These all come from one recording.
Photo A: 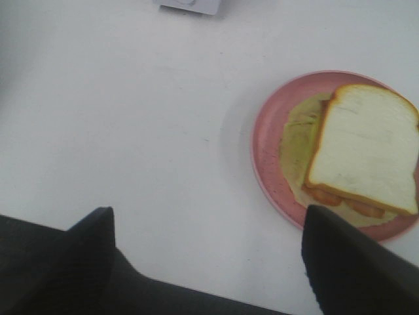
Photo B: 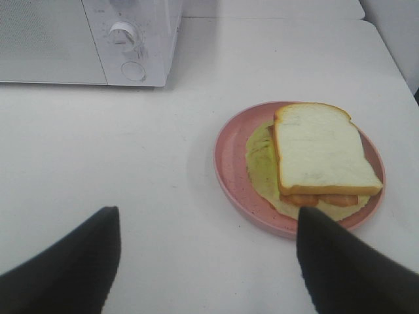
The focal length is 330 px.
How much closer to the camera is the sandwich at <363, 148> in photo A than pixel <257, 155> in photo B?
8.2 cm

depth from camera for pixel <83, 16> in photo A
47.5 cm

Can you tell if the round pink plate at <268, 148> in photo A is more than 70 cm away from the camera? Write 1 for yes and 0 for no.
0

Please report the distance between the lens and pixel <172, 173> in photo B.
43.5 cm

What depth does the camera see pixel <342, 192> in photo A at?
33.4 cm

